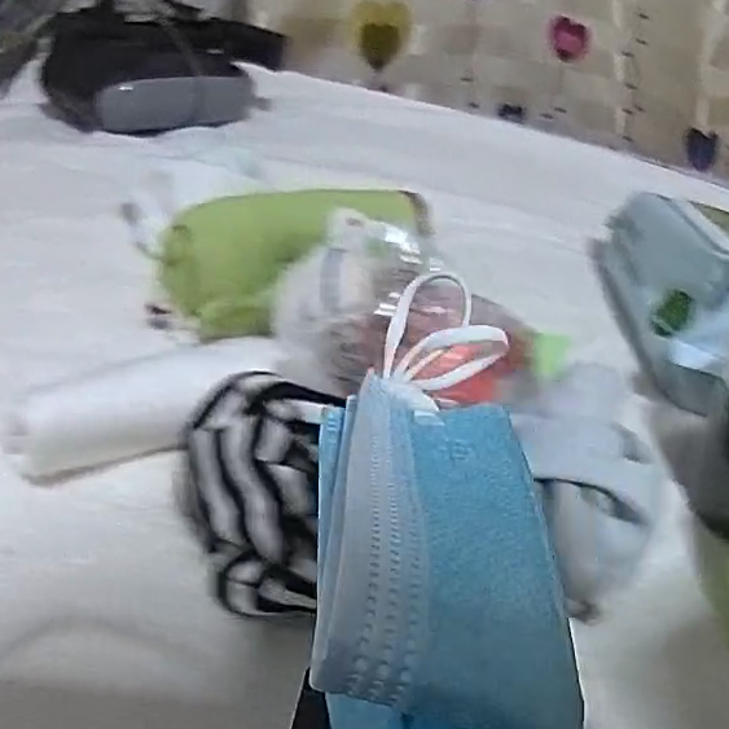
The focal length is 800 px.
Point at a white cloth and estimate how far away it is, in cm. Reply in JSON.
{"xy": [118, 412], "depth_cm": 21.9}
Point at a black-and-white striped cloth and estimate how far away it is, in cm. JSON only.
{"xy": [247, 482], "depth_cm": 20.2}
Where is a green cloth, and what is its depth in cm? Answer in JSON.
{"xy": [225, 254], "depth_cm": 27.1}
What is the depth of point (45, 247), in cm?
33.5
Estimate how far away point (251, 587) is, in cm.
19.8
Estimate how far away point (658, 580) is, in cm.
24.9
